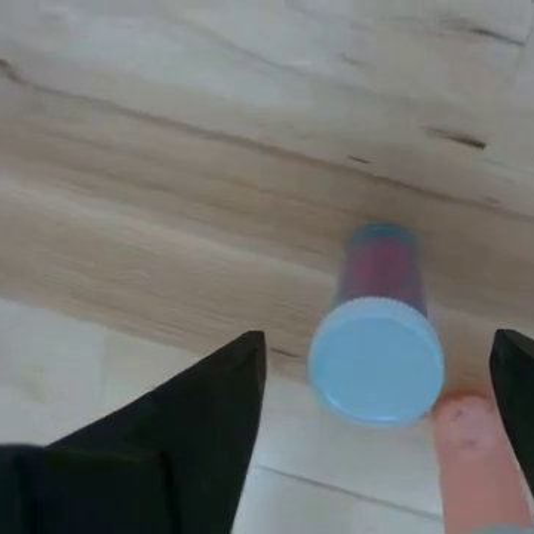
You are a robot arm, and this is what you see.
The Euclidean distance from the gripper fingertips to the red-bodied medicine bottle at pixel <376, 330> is 1.4 centimeters.
